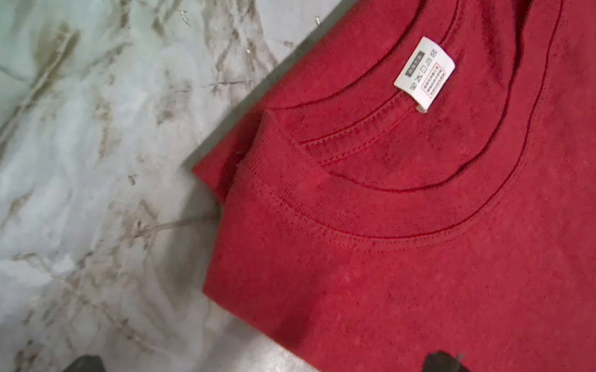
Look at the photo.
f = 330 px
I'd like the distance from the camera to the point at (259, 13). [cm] 14.0 cm
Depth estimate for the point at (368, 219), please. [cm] 13.7 cm
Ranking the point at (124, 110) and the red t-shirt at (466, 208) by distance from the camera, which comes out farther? the red t-shirt at (466, 208)
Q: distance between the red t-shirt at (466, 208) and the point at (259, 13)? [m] 0.124 m
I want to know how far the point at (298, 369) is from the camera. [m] 0.141 m
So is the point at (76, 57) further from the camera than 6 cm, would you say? yes
